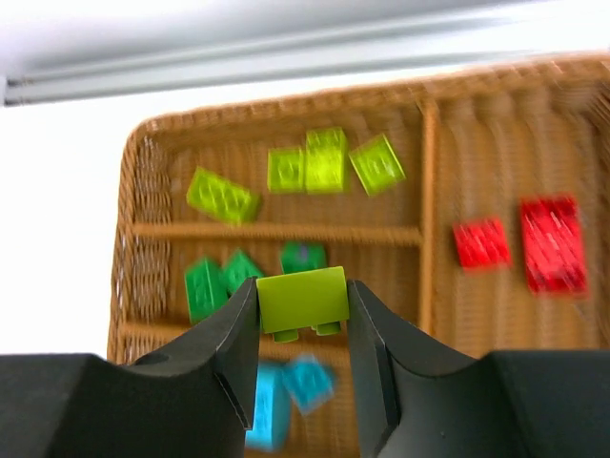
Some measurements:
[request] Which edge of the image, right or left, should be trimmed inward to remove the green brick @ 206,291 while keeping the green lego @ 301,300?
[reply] Left
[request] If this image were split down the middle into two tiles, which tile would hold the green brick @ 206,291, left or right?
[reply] Left
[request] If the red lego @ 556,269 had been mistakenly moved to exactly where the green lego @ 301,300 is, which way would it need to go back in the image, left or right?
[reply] Right
